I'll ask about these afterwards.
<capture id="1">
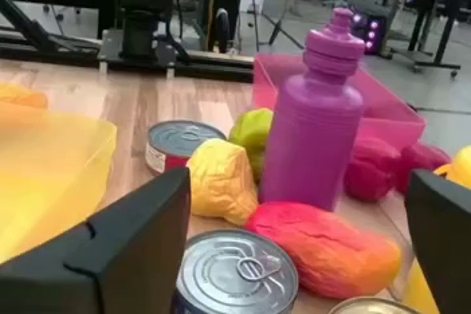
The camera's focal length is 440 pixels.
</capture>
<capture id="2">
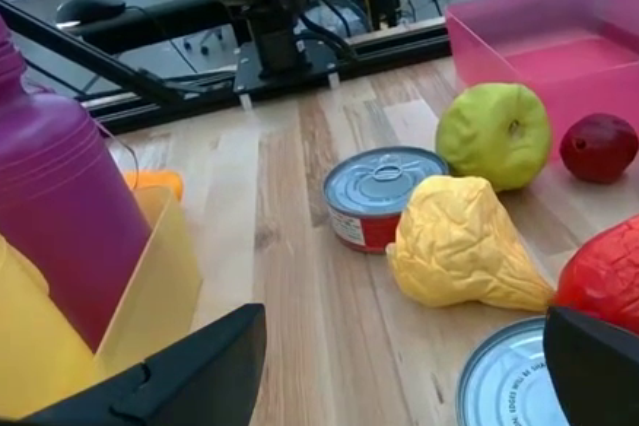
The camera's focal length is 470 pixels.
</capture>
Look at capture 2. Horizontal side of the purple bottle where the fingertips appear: right
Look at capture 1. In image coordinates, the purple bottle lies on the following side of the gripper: right.
